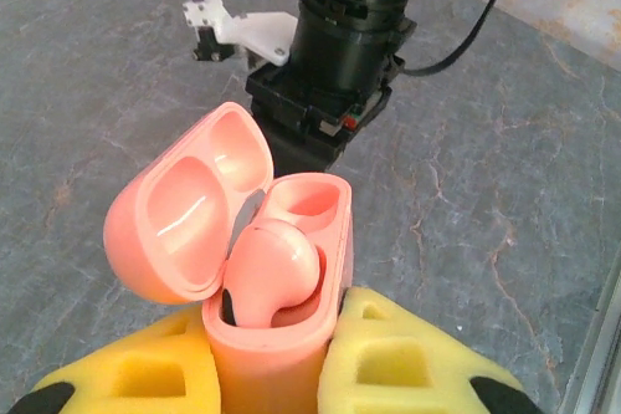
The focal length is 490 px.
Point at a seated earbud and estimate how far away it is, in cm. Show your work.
Position in the image: (273, 271)
Opposite edges: (271, 219), (271, 317)
Size in the image = 317 - 219 = 98 px
True size ≈ 1.5 cm
Depth = focal length × true size / size in the image = 490 × 1.5 / 98 = 7.5 cm
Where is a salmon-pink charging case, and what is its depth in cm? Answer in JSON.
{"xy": [168, 226], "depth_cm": 7.8}
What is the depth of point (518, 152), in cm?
47.0
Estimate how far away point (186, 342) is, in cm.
7.2
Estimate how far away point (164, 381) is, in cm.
6.9
